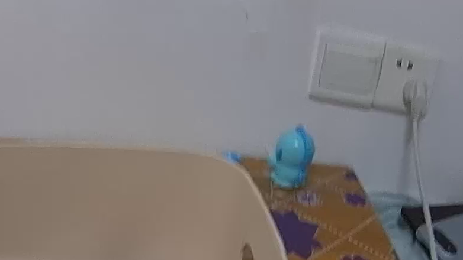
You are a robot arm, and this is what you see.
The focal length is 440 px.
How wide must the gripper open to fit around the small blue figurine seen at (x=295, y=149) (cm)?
Approx. 4.3 centimetres.
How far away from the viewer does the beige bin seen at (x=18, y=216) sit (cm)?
Approx. 33.6 centimetres.
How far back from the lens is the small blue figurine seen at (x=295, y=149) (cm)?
Approx. 48.3 centimetres.
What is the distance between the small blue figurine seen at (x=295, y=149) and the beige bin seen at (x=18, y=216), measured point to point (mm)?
Approx. 308 millimetres.
